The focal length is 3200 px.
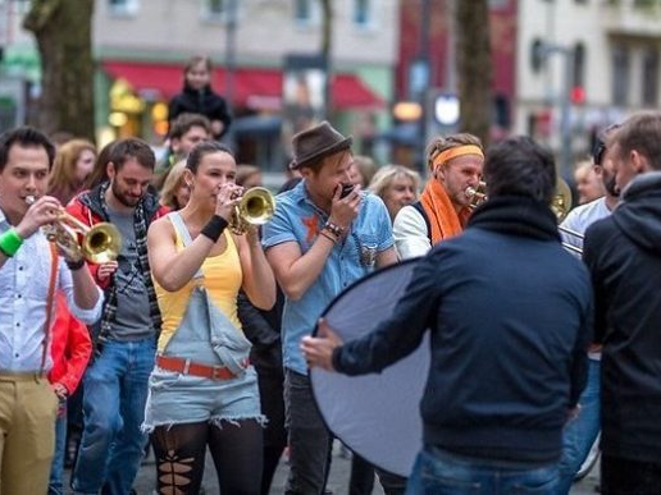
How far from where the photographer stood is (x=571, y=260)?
1018 centimetres

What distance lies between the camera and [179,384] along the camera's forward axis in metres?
13.3

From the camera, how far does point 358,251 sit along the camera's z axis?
13.8 meters

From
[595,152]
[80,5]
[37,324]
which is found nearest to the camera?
[37,324]

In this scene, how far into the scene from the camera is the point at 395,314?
10112 mm

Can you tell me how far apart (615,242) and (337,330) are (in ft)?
3.25

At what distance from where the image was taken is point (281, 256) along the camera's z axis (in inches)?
532

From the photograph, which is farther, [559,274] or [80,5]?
[80,5]

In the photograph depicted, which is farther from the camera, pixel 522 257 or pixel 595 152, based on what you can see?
pixel 595 152

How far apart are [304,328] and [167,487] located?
0.90m

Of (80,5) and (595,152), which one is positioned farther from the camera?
(80,5)

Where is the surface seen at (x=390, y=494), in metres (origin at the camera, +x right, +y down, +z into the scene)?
(0.25, 1.04, 13.54)

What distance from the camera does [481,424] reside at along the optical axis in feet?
32.1

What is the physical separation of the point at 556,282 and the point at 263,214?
11.1ft

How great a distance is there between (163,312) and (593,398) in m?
1.89

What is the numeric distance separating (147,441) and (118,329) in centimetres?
311

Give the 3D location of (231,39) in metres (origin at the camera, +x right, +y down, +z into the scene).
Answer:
(-2.39, -5.03, 77.22)

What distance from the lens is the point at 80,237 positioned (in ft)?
39.5

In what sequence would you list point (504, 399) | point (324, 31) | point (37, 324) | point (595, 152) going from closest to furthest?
point (504, 399) < point (37, 324) < point (595, 152) < point (324, 31)

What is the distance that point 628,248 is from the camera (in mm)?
10801

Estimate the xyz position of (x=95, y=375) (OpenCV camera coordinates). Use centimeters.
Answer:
(-117, 64, 1597)

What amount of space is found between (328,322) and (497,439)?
1.14 m

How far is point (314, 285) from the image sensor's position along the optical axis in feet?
44.6
